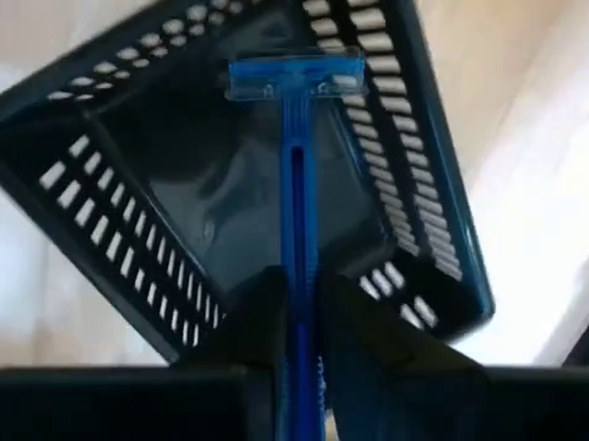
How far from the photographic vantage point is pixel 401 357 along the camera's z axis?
63mm

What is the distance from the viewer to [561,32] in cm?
18.2

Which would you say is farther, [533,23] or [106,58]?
[533,23]

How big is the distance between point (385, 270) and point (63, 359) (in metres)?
0.157

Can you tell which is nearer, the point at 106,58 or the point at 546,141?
the point at 106,58

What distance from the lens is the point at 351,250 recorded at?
7.65 inches

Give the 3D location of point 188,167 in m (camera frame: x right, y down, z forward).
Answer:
(-0.042, -0.021, 0.154)

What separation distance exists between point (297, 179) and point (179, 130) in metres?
0.069

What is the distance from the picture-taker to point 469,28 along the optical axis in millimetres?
168

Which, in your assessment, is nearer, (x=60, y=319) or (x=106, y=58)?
(x=106, y=58)

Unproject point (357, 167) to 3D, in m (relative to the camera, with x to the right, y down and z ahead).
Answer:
(0.027, -0.024, 0.177)

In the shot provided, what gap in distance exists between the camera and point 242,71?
9.9 centimetres

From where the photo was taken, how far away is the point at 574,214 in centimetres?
23.4

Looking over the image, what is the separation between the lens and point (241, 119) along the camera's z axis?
15.3cm

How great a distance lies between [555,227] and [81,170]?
0.798 ft

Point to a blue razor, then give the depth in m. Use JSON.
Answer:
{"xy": [295, 184], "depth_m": 0.099}

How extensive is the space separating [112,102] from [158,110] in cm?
1.6

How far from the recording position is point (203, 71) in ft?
0.464

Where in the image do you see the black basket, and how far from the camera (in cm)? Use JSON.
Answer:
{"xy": [244, 197], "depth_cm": 16.7}
